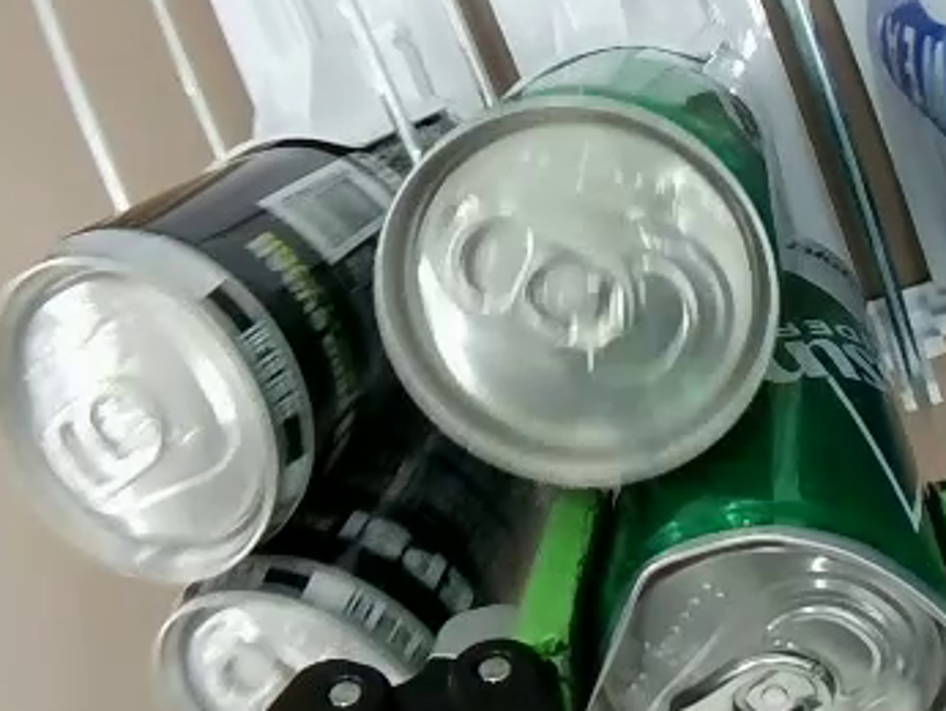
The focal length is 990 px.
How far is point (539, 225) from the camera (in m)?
0.12
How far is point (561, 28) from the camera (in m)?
0.24
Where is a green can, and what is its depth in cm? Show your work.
Position in the image: (575, 293)
Opposite edges: (377, 284), (772, 256)
Span in pixels = sqrt((772 - 377)^2 + (284 - 256)^2) = 396 px
True span: about 5.0 cm
Distance from the camera = focal length * true span / span in pixels = 990 * 5.0 / 396 = 12.5 cm
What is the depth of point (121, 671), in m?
0.35
